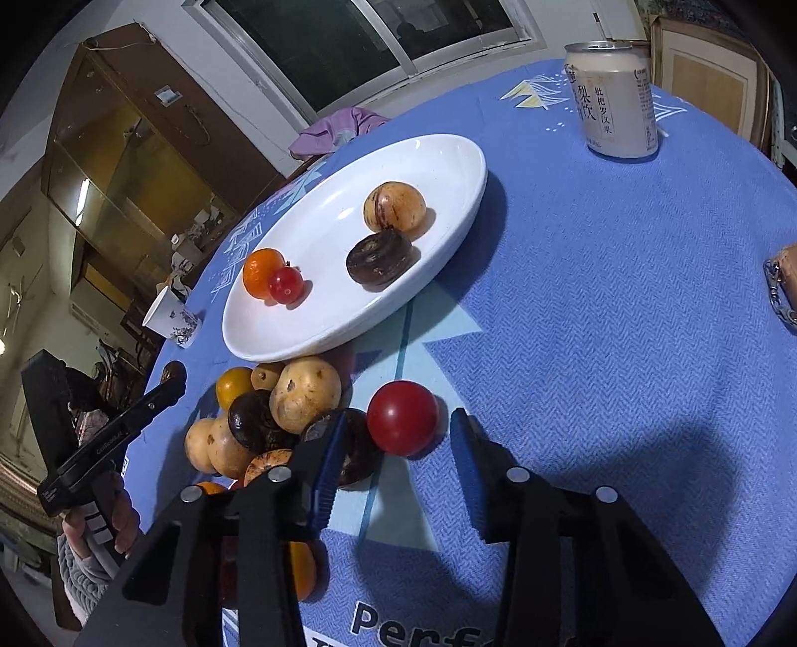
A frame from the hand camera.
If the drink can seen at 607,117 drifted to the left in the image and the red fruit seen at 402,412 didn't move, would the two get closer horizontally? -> yes
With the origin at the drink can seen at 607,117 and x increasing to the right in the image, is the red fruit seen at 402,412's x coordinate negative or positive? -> negative
